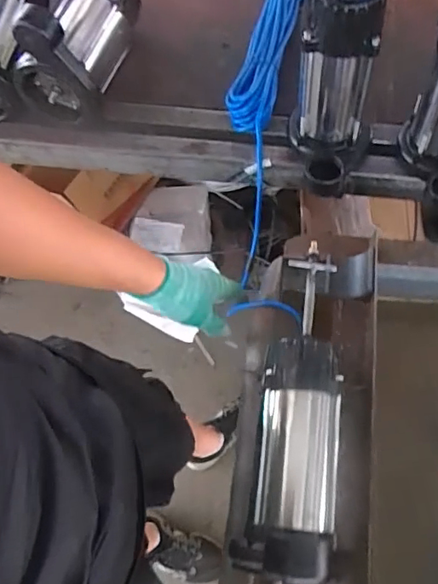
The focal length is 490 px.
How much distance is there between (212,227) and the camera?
59.23 inches

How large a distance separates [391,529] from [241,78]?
71.8 cm

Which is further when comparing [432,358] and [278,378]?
[432,358]

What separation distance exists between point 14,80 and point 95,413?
514mm

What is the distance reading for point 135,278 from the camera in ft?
1.690

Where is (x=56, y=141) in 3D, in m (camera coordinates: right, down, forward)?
(-0.235, -0.224, 0.778)

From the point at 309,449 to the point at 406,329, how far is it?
1.332 feet

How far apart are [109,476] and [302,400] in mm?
197

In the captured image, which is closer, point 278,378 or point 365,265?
point 278,378

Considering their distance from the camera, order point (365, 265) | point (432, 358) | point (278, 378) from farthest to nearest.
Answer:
point (432, 358)
point (365, 265)
point (278, 378)

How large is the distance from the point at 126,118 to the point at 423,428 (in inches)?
27.21

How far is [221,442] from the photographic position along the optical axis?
1206 millimetres

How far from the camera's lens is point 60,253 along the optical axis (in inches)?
18.37

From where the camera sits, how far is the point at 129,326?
148.7cm

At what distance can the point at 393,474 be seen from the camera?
2.485 feet

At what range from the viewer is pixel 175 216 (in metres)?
1.444

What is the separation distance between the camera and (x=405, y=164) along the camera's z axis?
0.672 m

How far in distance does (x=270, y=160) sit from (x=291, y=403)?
1.239ft

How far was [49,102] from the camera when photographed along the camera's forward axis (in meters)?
0.764

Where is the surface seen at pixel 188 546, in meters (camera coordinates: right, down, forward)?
(-0.063, 0.618, 1.174)

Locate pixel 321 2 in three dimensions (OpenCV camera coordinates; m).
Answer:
(0.112, -0.302, 0.517)

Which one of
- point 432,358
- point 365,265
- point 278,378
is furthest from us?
point 432,358
